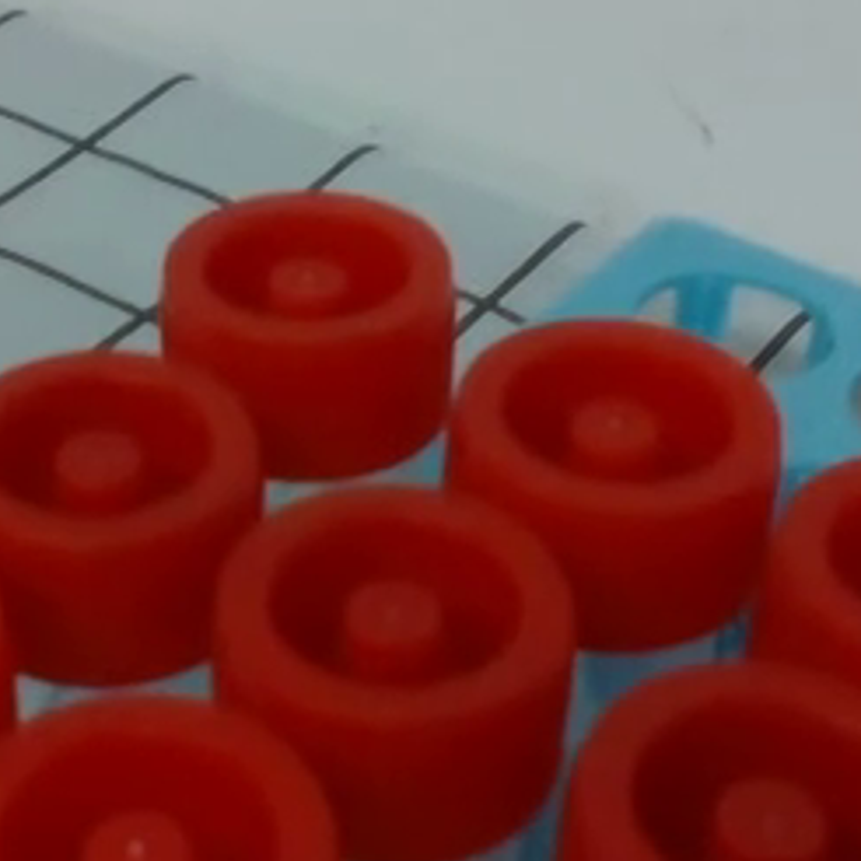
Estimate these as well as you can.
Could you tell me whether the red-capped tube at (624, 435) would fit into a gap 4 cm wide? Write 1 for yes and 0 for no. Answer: 1
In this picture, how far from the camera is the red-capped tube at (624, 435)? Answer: 173 mm
